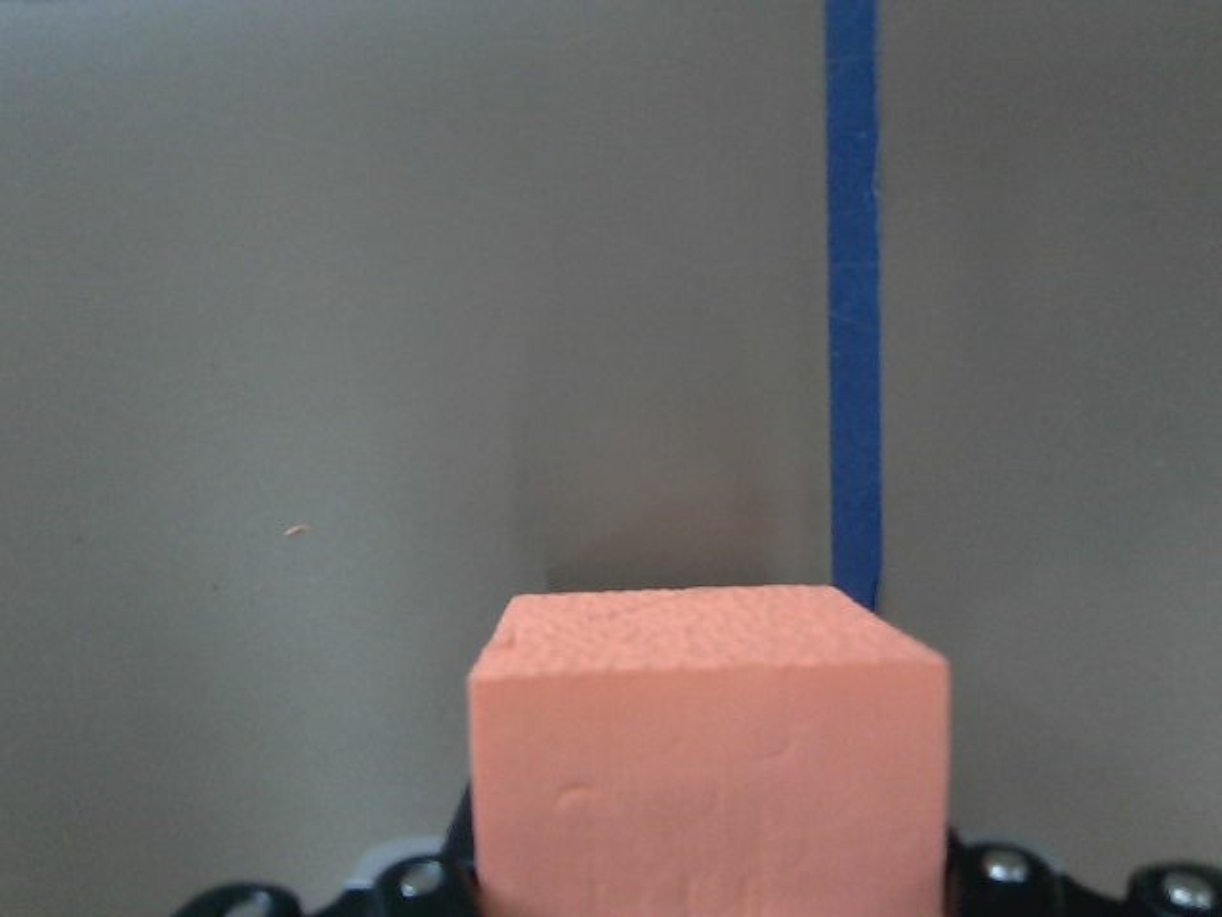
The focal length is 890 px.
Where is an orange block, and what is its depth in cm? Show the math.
Position in the image: (694, 753)
Endpoints: (472, 751), (948, 751)
Size in the image = 948 - 472 = 476 px
Real size ≈ 6.4 cm
Distance = focal length × real size / size in the image = 890 × 6.4 / 476 = 12.0 cm
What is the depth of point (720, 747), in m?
0.120
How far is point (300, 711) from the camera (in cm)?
18.0
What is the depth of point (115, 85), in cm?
17.0
